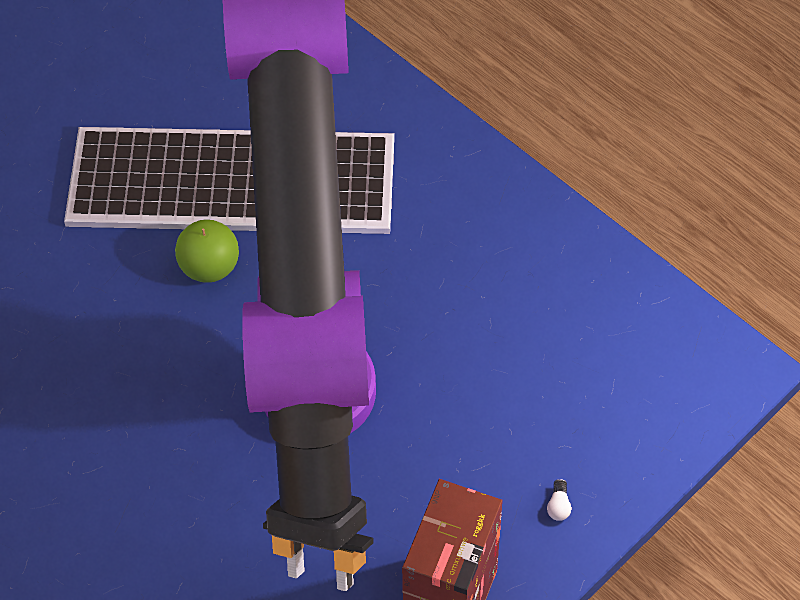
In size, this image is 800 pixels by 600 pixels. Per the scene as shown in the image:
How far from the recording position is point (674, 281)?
2.062m

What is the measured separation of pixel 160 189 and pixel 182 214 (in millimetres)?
45

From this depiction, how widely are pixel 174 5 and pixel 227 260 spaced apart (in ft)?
1.325

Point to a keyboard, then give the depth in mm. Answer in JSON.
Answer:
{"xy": [208, 179], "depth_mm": 2120}

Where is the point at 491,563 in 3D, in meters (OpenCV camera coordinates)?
(0.087, 0.251, 1.819)

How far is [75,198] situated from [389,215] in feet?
1.140

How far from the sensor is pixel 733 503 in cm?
273.8

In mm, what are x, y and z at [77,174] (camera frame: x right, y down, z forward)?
(-359, -140, 2129)

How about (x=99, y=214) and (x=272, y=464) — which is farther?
(x=99, y=214)

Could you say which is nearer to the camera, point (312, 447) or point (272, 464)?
point (312, 447)

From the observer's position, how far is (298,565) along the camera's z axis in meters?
1.671

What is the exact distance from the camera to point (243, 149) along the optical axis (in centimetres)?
214.1

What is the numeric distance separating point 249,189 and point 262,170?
55.2 cm

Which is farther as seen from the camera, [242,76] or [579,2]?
[579,2]

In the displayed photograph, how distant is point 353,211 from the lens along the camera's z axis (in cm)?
209.5

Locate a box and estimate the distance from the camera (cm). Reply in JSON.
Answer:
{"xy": [454, 546], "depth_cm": 172.4}

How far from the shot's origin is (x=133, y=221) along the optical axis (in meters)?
2.095

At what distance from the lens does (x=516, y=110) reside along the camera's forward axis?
3117mm

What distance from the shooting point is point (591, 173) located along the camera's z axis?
3.049 metres
